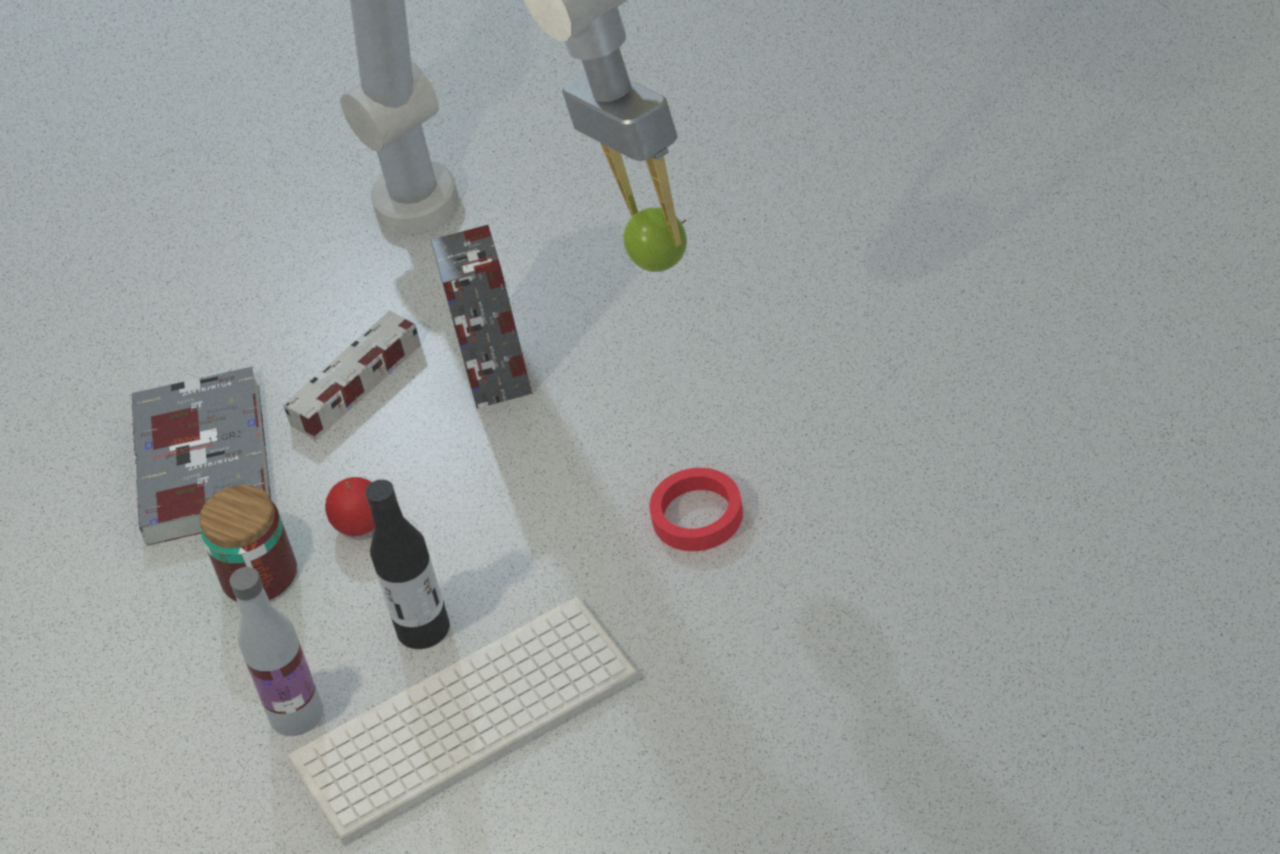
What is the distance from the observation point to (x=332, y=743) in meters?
2.953

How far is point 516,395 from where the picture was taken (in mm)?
3270

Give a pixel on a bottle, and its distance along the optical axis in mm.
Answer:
(405,572), 2945 mm

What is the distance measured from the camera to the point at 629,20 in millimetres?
3713

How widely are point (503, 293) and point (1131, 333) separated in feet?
2.368

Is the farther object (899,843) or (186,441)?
(186,441)

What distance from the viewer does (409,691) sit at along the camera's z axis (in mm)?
2985

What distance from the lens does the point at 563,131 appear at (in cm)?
358.1

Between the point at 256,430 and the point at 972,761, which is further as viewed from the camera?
the point at 256,430

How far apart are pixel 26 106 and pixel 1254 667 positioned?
184.4 centimetres

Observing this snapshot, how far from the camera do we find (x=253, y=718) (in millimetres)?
3008

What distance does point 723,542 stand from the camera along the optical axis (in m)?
3.080

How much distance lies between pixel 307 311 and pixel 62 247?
0.370 meters

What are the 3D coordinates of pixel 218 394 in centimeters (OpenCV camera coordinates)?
(-49.8, -3.8, 330.0)

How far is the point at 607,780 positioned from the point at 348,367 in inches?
26.42

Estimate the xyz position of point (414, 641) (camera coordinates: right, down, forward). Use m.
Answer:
(-0.245, 0.233, 3.030)

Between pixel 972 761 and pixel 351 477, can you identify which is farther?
pixel 351 477

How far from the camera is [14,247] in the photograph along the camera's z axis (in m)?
3.579
